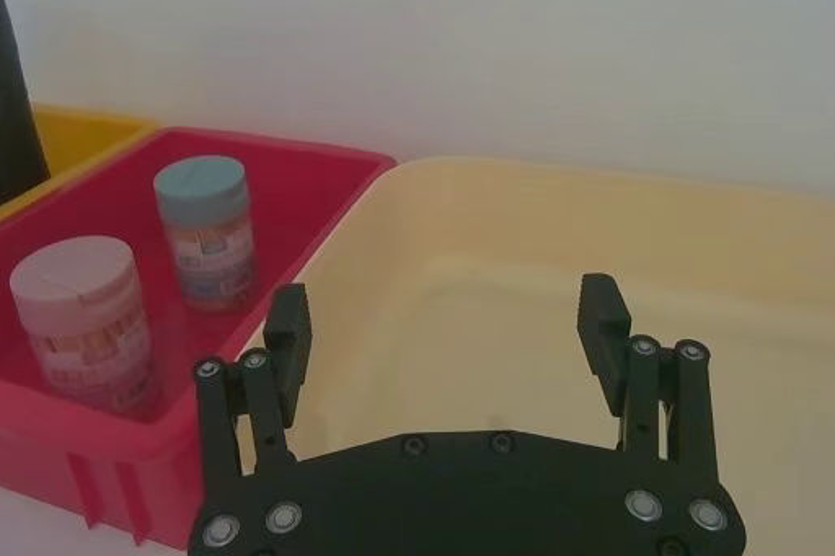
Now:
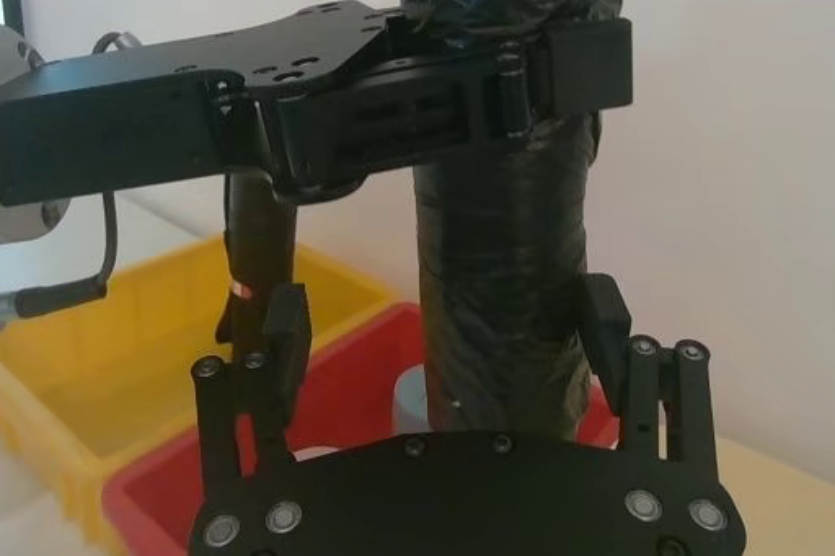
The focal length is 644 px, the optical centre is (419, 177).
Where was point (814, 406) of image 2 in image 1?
[542, 113]
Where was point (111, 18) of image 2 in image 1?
out of view
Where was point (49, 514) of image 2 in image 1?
out of view
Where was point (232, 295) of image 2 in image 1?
out of view
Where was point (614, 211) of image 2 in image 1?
out of view
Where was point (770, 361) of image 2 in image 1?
[501, 83]
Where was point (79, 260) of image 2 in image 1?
out of view
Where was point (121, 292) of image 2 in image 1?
out of view
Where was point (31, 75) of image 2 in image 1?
out of view
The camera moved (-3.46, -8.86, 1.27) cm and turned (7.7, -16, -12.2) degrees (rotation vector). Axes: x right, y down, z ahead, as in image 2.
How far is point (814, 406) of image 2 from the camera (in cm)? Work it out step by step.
Match in image 1: (542, 113)
Lens distortion: small
Without the rotation = (542, 113) rotated by (-7.7, 16, 12.2) degrees = (746, 248)
Shift in y = 248 − 406 = -158 px
Pixels from centre = 248 − 177 = 71 px
Depth = (focal length × move down − pixels from centre × move ahead) ÷ shift = (644 × (-8.86) − 71 × 1.27) ÷ (-158) = (-5705.84 − 90.17) ÷ (-158) = -5796.01 ÷ (-158) = 36.7 cm
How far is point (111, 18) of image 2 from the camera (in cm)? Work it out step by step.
Match in image 1: out of view, so can't triangulate
Depth ≈ 71.6 cm
